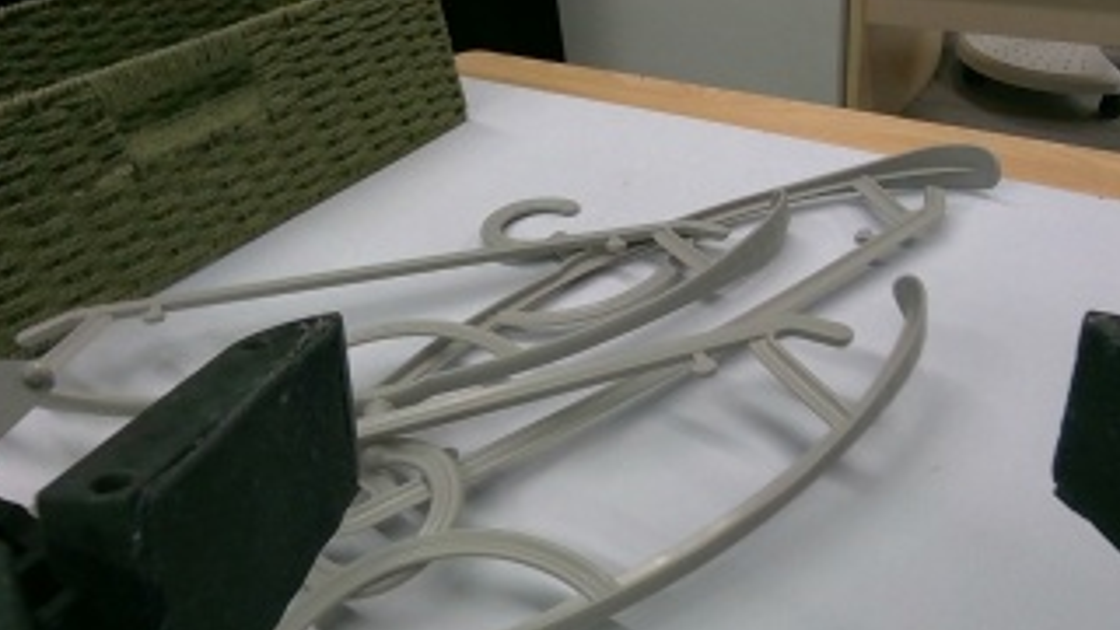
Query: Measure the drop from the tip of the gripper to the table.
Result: 155 mm.
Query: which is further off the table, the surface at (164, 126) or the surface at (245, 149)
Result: The surface at (164, 126).
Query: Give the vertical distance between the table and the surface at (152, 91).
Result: 103 mm.
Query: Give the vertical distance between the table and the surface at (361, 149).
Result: 21 mm.
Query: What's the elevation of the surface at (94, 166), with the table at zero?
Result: 79 mm.
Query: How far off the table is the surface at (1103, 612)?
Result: 0 mm.
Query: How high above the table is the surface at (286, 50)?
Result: 97 mm.
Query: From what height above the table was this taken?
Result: 228 mm.
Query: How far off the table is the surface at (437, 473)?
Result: 16 mm.
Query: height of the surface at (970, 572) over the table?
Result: 0 mm.
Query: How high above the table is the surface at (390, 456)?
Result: 20 mm.
